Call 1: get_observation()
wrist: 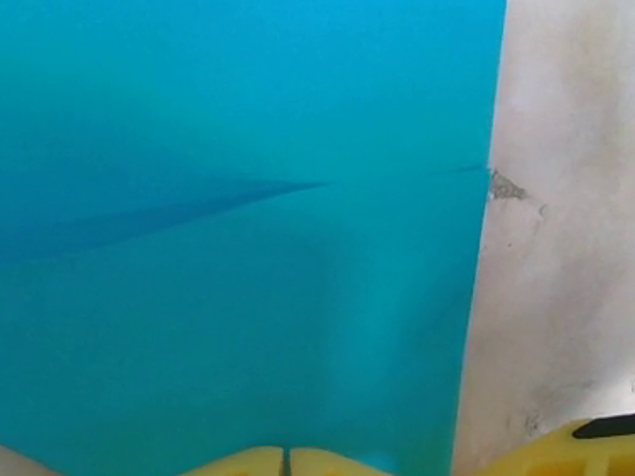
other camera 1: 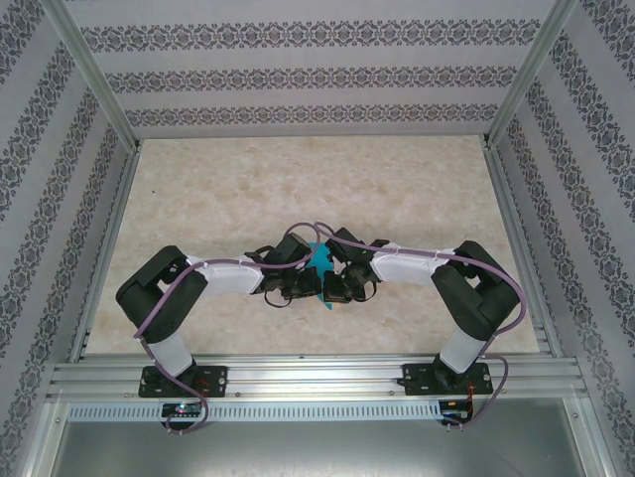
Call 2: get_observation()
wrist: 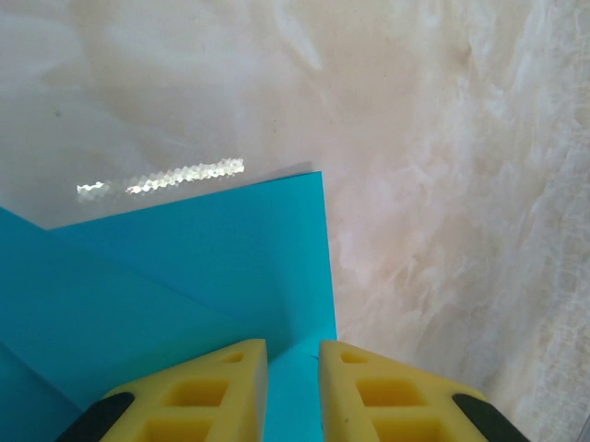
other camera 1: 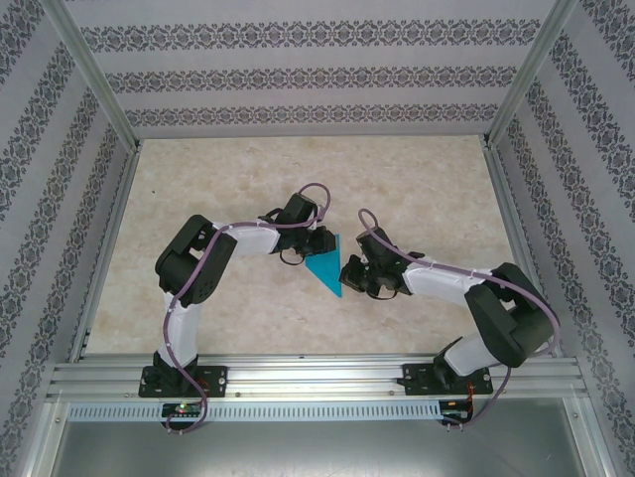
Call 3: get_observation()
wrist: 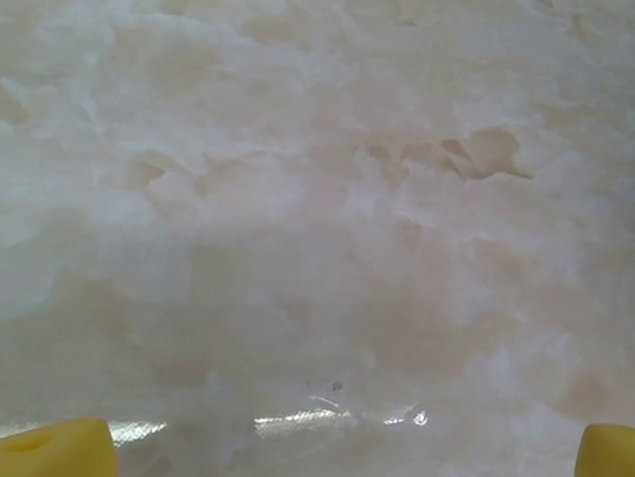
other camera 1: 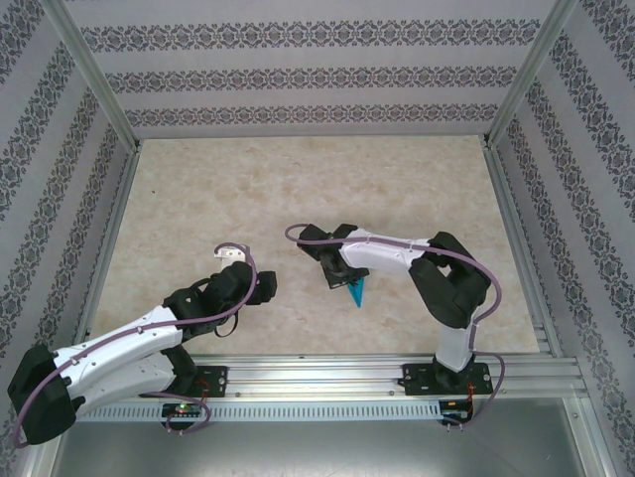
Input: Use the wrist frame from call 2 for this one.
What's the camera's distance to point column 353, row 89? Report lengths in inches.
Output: 4.1 inches.
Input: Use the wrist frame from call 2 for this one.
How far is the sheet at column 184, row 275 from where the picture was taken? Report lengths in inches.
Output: 3.0 inches.
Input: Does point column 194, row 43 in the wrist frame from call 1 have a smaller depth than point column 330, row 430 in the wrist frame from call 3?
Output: Yep.
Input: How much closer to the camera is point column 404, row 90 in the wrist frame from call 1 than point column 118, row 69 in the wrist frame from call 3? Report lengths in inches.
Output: 5.1 inches.
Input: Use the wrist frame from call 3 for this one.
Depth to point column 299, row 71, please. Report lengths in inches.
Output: 9.3 inches.
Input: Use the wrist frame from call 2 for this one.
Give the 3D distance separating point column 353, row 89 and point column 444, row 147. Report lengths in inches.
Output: 2.2 inches.
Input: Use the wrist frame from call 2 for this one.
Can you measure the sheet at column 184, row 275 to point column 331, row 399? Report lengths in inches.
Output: 1.5 inches.
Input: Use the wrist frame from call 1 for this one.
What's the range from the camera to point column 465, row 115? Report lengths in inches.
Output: 3.9 inches.
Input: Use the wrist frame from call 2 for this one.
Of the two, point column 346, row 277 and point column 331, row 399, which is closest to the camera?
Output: Point column 331, row 399.
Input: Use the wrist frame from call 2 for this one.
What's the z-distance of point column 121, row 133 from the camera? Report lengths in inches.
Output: 2.6 inches.
